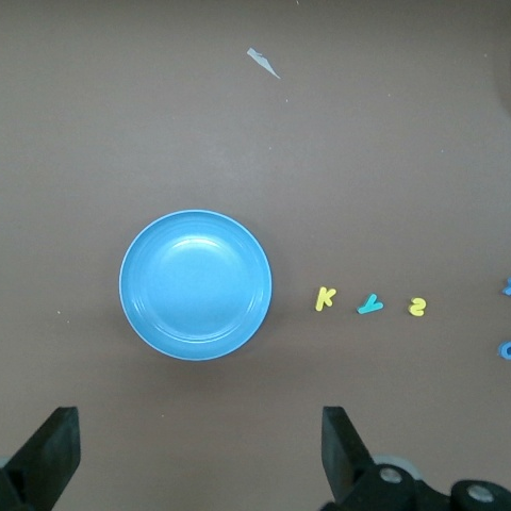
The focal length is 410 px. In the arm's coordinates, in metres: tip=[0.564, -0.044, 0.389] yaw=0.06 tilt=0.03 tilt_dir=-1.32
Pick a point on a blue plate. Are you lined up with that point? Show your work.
Blue plate: at (195, 282)
Spot straight below the gripper: (218, 272)
Error right in the picture ≈ -0.032 m
Error up in the picture ≈ -0.013 m
Picture right, in the arm's axes = (cos(yaw), sin(yaw)) = (cos(0.06), sin(0.06)) = (0.998, 0.060)
Picture up, in the arm's axes = (-sin(yaw), cos(yaw)) = (-0.060, 0.998)
Move = error right × picture right + error up × picture up = -0.032 × (0.998, 0.060) + (-0.013) × (-0.060, 0.998) = (-0.031, -0.015) m
Target = tip + move = (0.564, -0.044) + (-0.031, -0.015) = (0.533, -0.059) m
Length of the move = √((-0.031)² + (-0.015)²) = 0.034 m
Lined up (within 0.02 m)? 0.034 ≥ 0.02, so no
